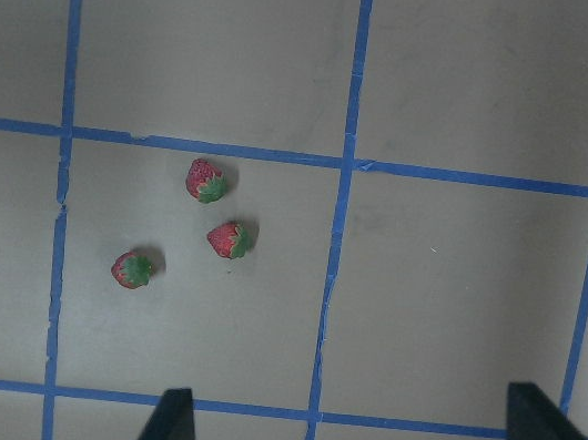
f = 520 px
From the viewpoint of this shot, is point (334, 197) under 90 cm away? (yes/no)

Yes

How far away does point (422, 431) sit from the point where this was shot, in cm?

48.1

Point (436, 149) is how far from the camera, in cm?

44.8

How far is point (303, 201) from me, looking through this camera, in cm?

45.4

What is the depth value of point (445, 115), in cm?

44.4

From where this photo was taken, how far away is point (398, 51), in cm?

43.7

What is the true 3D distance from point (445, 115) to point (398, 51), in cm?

6.9

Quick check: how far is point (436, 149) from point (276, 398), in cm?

26.8

